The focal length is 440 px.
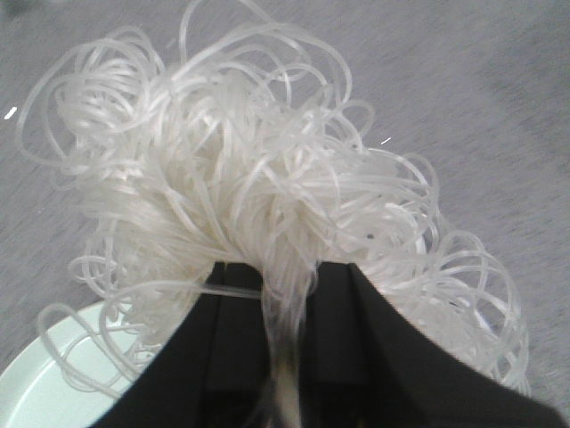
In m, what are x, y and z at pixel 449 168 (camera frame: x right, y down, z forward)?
(0.149, -0.024, 0.398)

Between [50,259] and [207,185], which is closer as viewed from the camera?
[207,185]

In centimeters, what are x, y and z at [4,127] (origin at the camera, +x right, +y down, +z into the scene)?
(-23.9, -5.7, 37.4)

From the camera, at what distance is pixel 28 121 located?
1.246ft

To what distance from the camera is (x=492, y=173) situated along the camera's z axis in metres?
0.400

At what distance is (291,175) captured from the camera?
13.2 centimetres

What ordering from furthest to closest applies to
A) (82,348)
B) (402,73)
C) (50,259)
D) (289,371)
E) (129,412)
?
(402,73) → (50,259) → (82,348) → (289,371) → (129,412)

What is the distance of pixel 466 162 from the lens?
0.403m

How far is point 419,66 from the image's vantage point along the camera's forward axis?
0.452 meters

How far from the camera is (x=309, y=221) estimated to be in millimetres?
125

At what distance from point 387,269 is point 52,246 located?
27.1cm

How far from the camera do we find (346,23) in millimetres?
469

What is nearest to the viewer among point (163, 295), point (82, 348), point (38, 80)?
point (163, 295)

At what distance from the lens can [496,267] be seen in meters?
0.357

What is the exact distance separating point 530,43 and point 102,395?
1.724 feet

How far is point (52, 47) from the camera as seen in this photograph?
0.418 metres

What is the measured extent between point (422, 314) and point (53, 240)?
277 millimetres

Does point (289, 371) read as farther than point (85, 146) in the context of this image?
No

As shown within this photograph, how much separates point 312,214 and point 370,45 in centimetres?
37.6

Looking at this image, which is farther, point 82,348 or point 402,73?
point 402,73

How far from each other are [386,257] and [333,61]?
32.5 cm

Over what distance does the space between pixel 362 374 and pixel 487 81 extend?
44.4 cm

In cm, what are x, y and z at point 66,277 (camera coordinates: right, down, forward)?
(-15.9, 6.0, 31.9)
